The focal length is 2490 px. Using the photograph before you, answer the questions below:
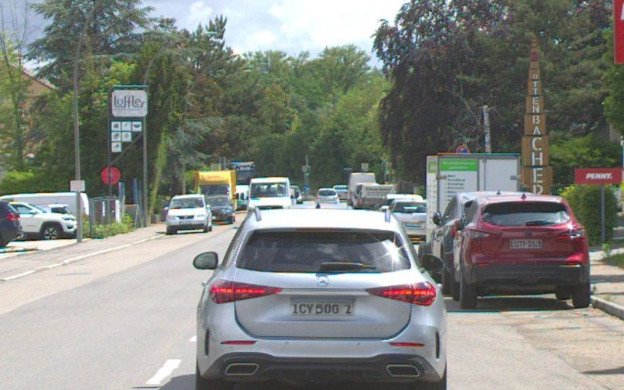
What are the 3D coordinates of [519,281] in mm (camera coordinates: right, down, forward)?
(2852, 1189, 34200)

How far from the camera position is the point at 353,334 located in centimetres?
1676

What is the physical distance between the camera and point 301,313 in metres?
16.6

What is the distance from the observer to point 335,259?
1695 cm

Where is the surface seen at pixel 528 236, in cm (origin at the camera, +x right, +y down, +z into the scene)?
(298, 56, 3432)

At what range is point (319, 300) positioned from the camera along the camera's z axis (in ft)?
55.4

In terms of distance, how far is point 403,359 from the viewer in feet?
54.7

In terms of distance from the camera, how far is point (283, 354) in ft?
54.9

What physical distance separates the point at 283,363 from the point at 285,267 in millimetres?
676

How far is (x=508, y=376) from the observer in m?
21.7

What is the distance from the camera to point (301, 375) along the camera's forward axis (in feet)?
54.9

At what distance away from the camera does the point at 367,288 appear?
1683cm

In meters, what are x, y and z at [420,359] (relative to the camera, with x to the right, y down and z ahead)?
(0.72, 1.09, 16.66)
